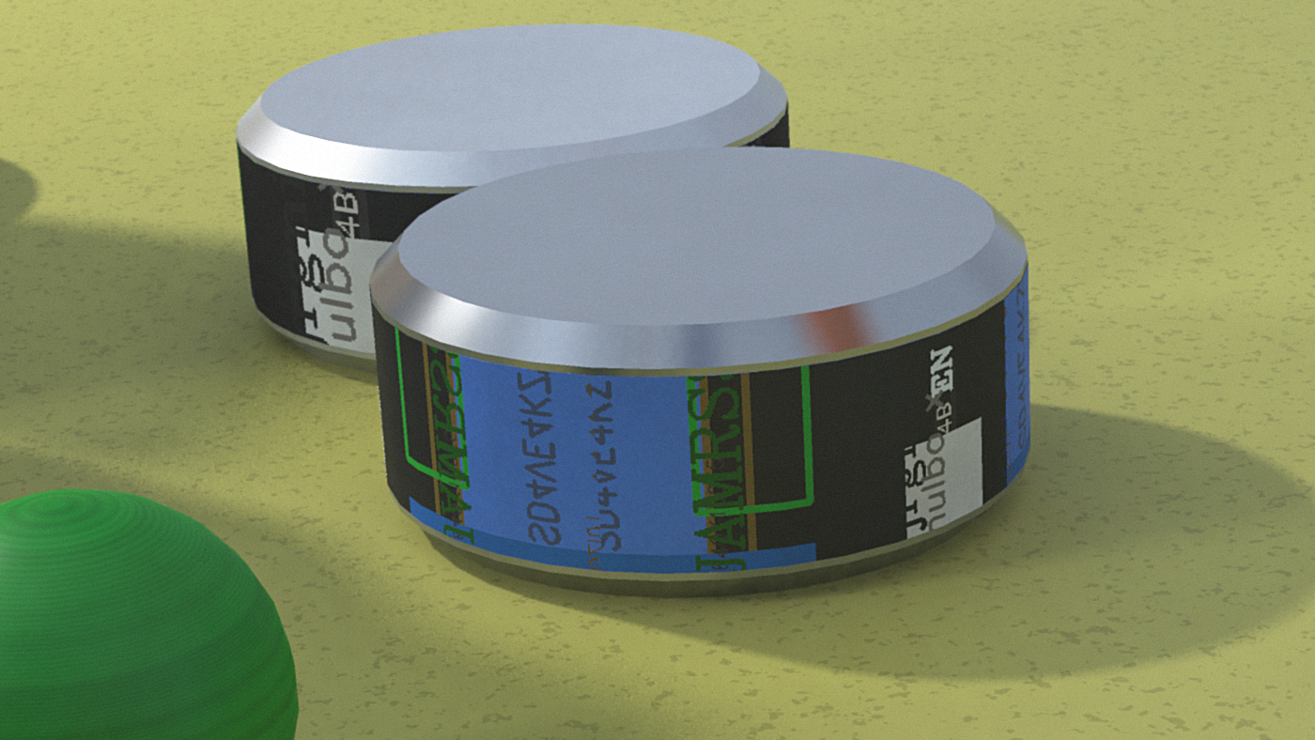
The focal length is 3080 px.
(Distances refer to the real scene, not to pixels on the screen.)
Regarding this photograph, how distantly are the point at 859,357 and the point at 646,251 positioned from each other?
3.9cm

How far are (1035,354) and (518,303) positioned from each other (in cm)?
10.6

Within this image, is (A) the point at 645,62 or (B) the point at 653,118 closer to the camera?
(B) the point at 653,118

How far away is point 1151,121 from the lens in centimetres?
56.5

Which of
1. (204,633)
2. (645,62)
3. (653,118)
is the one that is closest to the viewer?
(204,633)

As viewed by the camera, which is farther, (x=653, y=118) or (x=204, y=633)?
(x=653, y=118)

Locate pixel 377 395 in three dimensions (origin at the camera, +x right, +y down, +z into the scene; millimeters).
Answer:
(-41, 4, 447)

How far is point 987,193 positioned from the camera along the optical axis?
0.527 m

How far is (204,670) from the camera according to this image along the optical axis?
0.289 meters

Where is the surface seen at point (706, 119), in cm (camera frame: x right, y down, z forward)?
(0.7, -3.7, 45.0)

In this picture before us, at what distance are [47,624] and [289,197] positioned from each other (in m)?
0.174

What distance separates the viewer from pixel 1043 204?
520 mm

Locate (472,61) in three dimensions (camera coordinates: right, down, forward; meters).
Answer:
(-0.029, -0.049, 0.489)

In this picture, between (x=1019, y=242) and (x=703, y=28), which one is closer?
(x=1019, y=242)

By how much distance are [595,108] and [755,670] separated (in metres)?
0.129

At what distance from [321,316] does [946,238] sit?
0.108m

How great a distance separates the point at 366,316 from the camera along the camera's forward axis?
448 mm

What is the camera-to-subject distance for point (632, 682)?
1.155 ft

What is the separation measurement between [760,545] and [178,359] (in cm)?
13.3

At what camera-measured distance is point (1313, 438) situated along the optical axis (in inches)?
16.23

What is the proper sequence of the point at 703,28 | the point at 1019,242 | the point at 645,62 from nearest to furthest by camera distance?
the point at 1019,242 < the point at 645,62 < the point at 703,28

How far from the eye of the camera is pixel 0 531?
29.3 cm

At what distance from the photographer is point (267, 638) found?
0.298m
